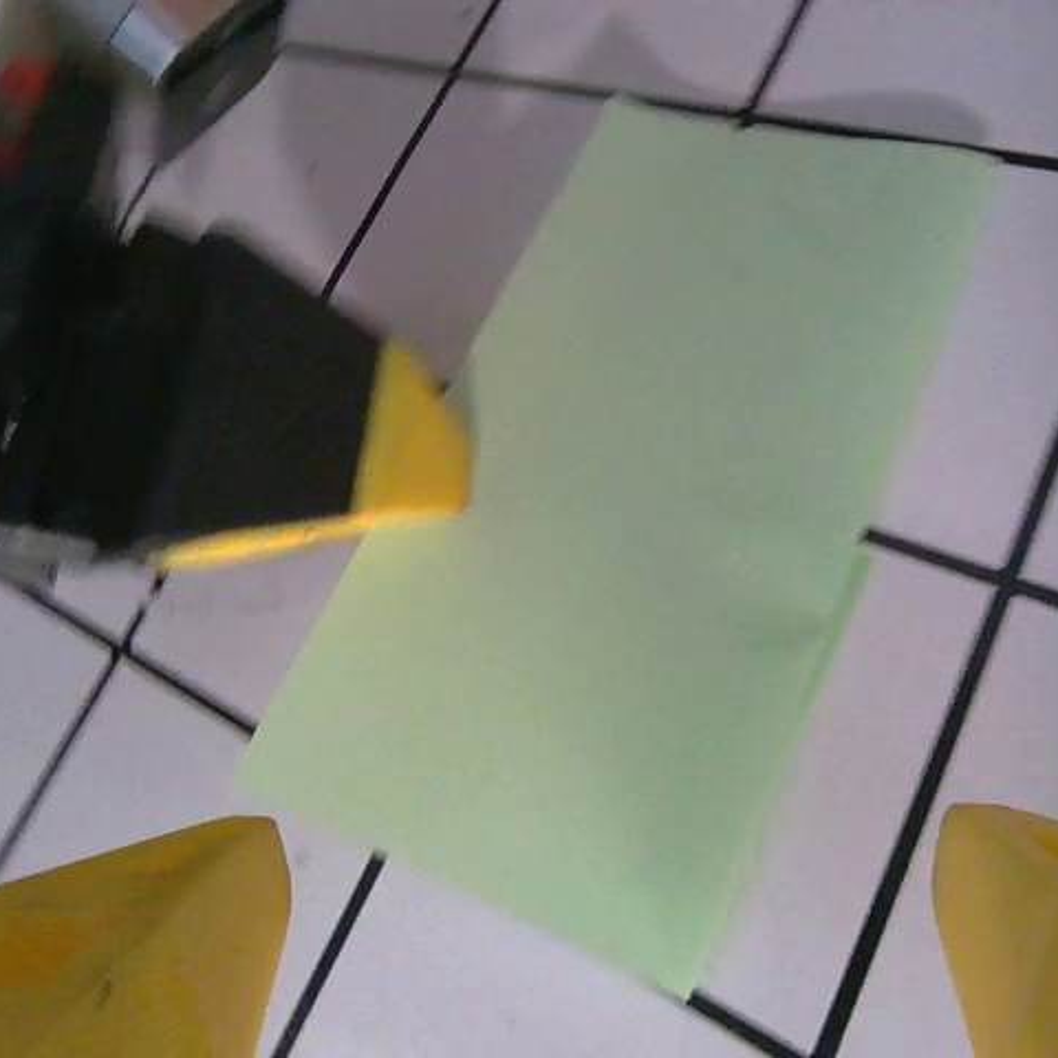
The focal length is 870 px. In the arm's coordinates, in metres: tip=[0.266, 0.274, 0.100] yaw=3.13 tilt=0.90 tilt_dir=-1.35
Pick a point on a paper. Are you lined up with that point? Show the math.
Paper: pixel (549, 693)
Spot straight below the gripper: (735, 880)
Offset right in the image ≈ -0.038 m
Offset up in the image ≈ 0.041 m
Image right, in the arm's axes = (cos(yaw), sin(yaw)) = (cos(3.13), sin(3.13)) = (-1.000, 0.012)
Image up, in the arm's axes = (-sin(yaw), cos(yaw)) = (-0.012, -1.000)
Move = offset right × image right + offset up × image up = -0.038 × (-1.000, 0.012) + 0.041 × (-0.012, -1.000) = (0.038, -0.041) m
Target = tip + move = (0.266, 0.274) + (0.038, -0.041) = (0.304, 0.233) m
Length of the move = √(0.038² + (-0.041)²) = 0.056 m
Lined up (within 0.02 m)? 0.056 ≥ 0.02, so no
